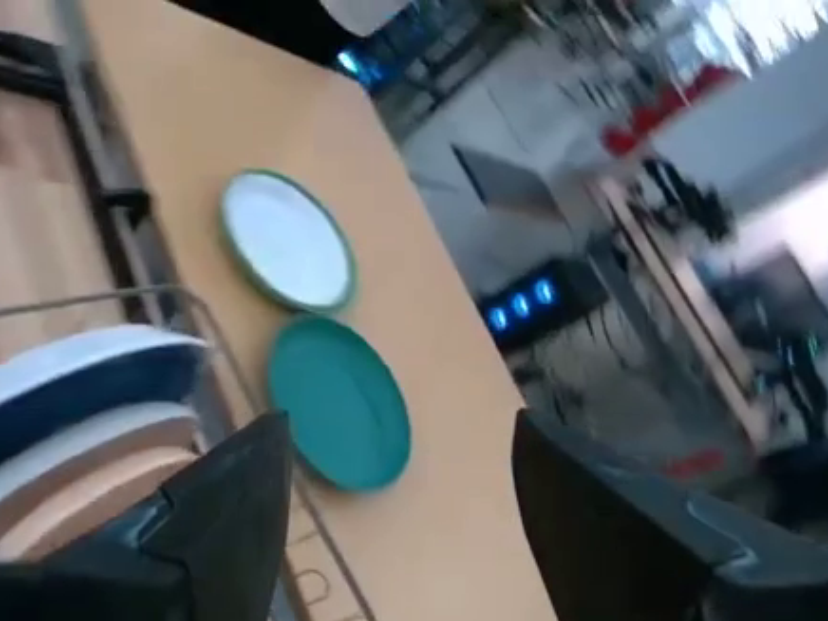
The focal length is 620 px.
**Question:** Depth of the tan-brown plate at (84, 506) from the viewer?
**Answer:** 37.3 cm.

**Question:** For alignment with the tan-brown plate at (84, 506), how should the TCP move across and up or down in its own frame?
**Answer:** Left: 16.9 cm, then down: 16.9 cm.

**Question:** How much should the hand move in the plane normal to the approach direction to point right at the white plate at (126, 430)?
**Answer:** Left: 14.9 cm, then down: 13.4 cm.

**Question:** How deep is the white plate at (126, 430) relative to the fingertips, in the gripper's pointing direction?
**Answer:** 24.9 cm.

